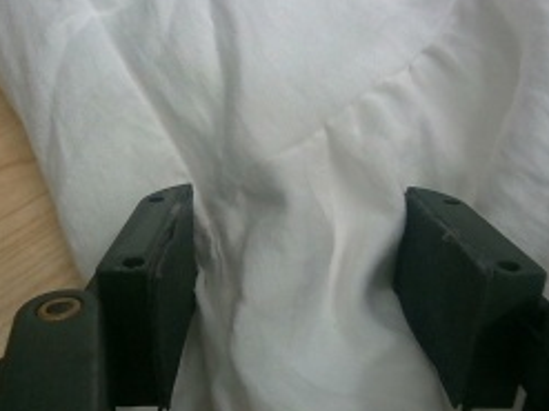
cloth pixel: (305,112)
